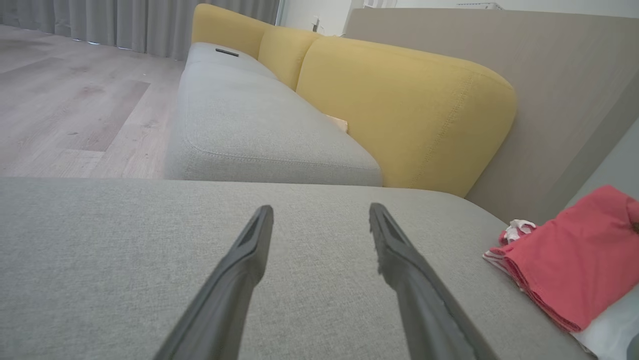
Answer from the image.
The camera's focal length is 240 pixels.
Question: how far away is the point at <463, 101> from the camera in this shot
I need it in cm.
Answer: 61.6 centimetres from the camera.

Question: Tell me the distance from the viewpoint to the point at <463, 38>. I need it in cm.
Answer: Maybe 89.7 centimetres.

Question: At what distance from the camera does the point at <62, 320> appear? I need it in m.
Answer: 0.142 metres.

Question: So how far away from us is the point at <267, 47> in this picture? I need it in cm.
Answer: Roughly 213.7 centimetres.

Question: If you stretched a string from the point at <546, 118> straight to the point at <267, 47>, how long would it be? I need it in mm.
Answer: I get 2122 millimetres.

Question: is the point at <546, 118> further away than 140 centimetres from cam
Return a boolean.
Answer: false

